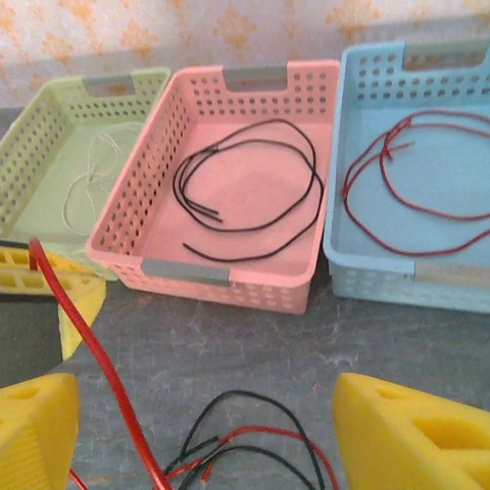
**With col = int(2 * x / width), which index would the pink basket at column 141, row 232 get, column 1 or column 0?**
column 0

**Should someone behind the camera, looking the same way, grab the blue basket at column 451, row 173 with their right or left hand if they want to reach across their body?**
left

